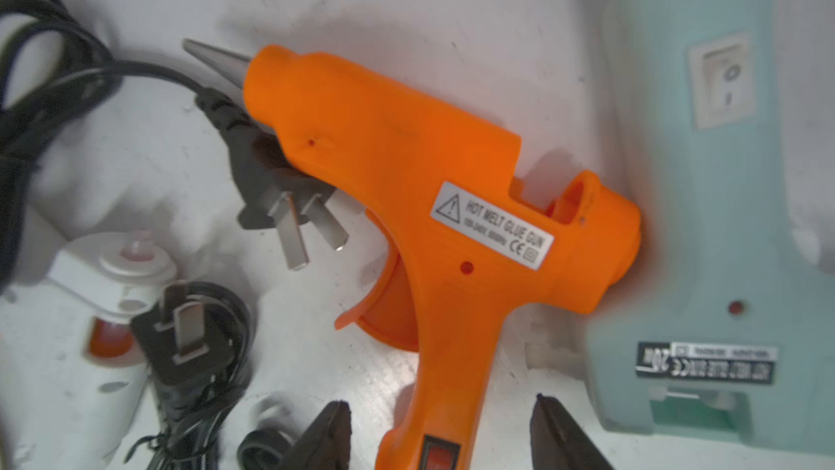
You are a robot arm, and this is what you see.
Q: Quick one: tapping the pale-teal gun at (720, 222) to move it farther from the orange glue gun at (435, 202). right or left side, as seen in the image?
A: left
Q: To move the view from the pale-teal gun at (720, 222) over to the orange glue gun at (435, 202), should the frame pan right or left?
A: left
